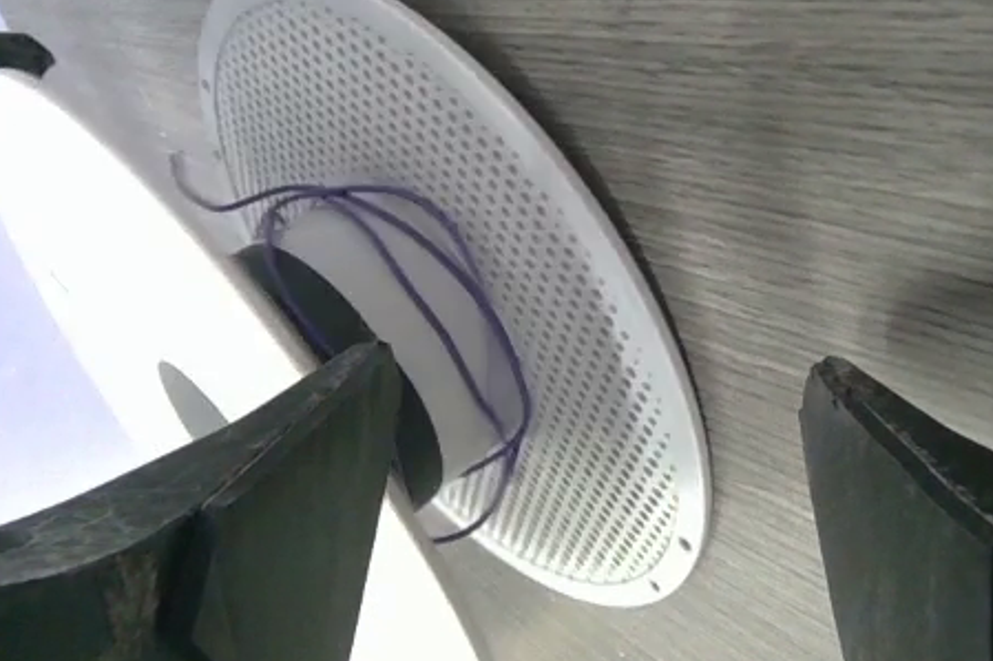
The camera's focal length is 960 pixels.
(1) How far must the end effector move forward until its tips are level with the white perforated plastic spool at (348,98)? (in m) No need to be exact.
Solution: 0.09 meters
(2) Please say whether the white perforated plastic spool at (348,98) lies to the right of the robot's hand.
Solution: No
